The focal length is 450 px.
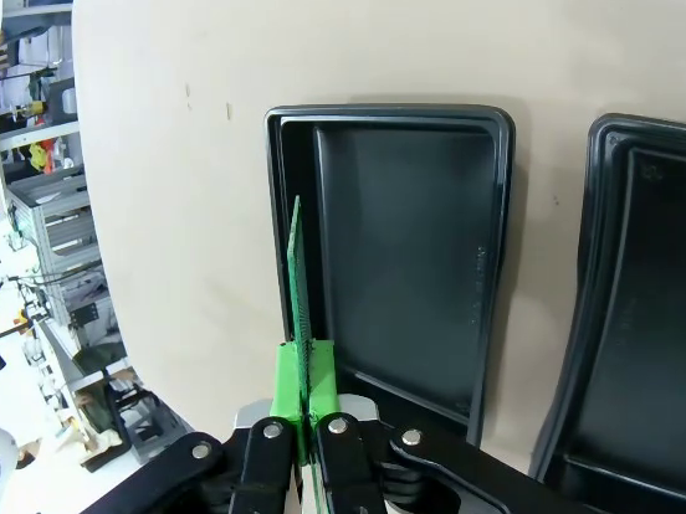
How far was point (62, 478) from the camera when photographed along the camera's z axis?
2633 mm

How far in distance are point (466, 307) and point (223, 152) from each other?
0.211 metres

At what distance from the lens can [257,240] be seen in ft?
1.082

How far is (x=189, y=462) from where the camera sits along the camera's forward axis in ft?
0.306

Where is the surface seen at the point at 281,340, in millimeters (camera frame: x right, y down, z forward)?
(-48, 66, 351)

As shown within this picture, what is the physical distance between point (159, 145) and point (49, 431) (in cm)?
200.1

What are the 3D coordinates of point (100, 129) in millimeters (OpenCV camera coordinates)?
(-296, -156, 482)

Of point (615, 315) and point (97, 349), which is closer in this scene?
point (615, 315)

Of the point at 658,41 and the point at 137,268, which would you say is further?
the point at 137,268

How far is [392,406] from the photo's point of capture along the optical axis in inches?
10.79

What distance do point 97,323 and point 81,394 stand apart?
45.0 centimetres

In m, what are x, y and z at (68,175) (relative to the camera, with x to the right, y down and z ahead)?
(-1.637, -0.489, 2.328)

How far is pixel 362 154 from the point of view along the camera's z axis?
0.241m

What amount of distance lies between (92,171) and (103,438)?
8.008 feet

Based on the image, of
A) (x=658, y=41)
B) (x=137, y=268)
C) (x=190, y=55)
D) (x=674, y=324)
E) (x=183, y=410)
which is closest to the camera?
(x=658, y=41)

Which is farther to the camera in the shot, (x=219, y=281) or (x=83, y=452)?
(x=83, y=452)

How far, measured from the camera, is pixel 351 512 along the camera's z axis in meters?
0.076

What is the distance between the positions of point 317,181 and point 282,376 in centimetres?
15.8

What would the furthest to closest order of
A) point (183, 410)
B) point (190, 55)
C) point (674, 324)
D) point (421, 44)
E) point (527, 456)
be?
1. point (183, 410)
2. point (190, 55)
3. point (527, 456)
4. point (421, 44)
5. point (674, 324)

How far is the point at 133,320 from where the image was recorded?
1.903 feet

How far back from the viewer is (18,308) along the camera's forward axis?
6.456ft

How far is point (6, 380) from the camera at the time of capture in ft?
5.674

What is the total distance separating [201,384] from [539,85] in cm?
45.9
